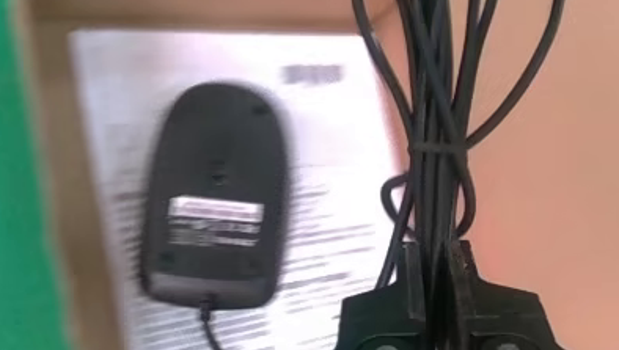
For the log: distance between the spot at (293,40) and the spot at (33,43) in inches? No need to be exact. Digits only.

5

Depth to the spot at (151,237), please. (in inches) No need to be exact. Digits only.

11

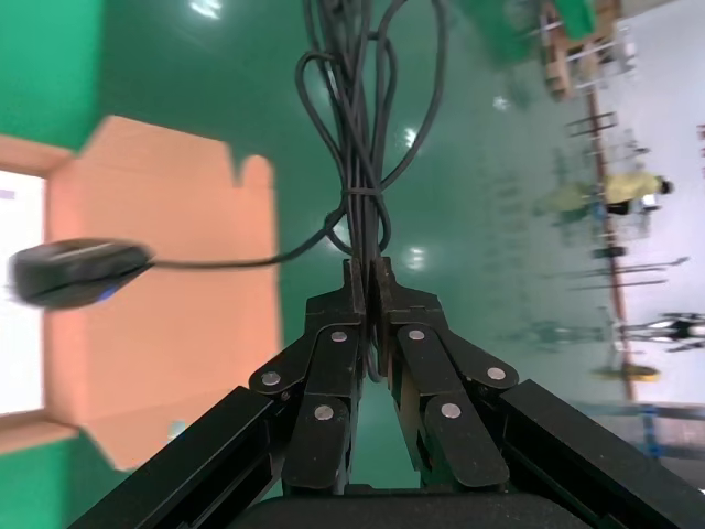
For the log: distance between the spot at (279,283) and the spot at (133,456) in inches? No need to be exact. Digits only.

10

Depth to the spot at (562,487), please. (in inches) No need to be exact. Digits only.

3

